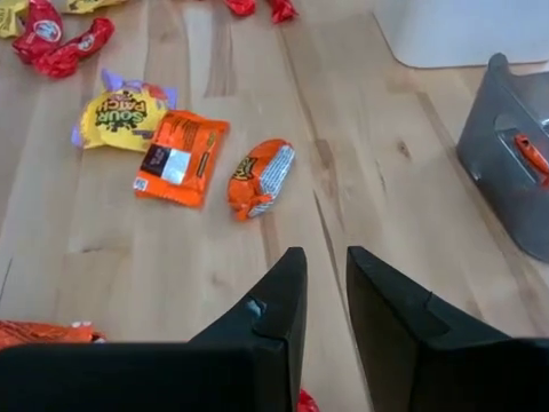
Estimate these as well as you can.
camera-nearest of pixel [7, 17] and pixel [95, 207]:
pixel [95, 207]
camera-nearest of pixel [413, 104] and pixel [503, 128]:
pixel [503, 128]
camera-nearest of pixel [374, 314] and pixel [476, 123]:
pixel [374, 314]
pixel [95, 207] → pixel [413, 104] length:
280 millimeters
